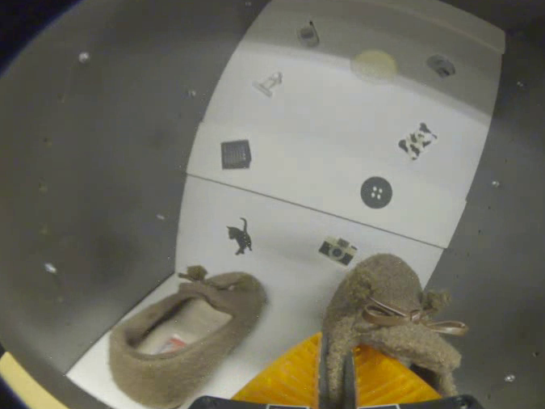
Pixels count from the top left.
(1) Where along the depth axis is the spot at pixel (124, 258), counting from the camera?
Solution: 236mm, roughly.
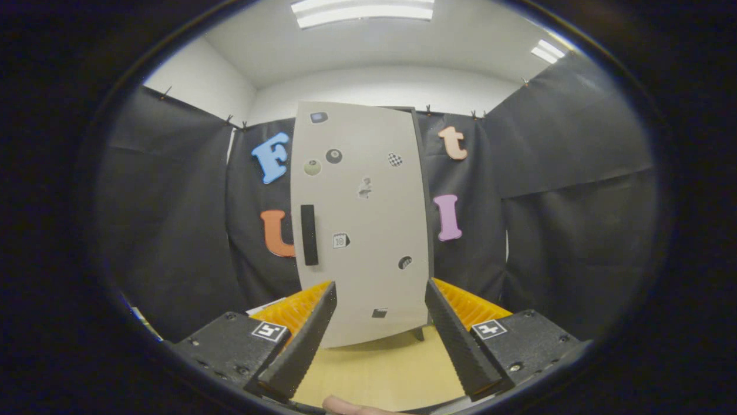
(2) Where along the depth axis is the shoe cabinet at (369, 230), counting from the camera?
Solution: 465mm, roughly.
